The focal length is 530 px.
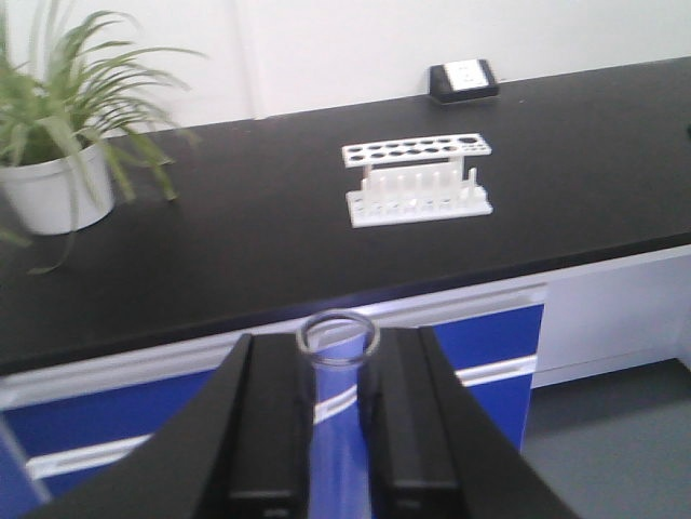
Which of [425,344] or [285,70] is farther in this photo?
[285,70]

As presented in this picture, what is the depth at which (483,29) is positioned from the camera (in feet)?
4.22

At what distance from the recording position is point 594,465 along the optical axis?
1288mm

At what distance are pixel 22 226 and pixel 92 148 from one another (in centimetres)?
18.4

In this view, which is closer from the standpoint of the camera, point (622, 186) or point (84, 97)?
point (84, 97)

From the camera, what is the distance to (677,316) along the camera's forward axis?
1465 mm

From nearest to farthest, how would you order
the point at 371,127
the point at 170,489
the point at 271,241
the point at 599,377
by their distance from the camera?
the point at 170,489 < the point at 271,241 < the point at 371,127 < the point at 599,377

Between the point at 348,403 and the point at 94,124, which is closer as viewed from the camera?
the point at 348,403

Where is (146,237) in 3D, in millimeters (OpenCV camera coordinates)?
(-294, 1, 832)

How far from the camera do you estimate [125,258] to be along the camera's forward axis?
78.4cm

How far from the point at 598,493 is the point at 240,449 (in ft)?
4.64

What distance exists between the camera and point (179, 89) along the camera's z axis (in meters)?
1.21

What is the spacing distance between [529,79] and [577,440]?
926mm

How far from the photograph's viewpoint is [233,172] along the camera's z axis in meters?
1.02

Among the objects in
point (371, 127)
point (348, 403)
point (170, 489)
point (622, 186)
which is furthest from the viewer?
point (371, 127)

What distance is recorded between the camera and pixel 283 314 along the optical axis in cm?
66.7

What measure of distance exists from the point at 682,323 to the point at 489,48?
93.3 cm

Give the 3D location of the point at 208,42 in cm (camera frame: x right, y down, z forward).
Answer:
(-27.4, -42.4, 116.5)

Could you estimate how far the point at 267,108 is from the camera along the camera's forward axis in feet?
4.17

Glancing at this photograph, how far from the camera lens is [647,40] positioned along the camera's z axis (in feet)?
4.58

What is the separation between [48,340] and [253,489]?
0.67 m

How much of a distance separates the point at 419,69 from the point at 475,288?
758mm

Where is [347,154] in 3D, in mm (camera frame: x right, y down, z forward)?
(20, -129, 825)
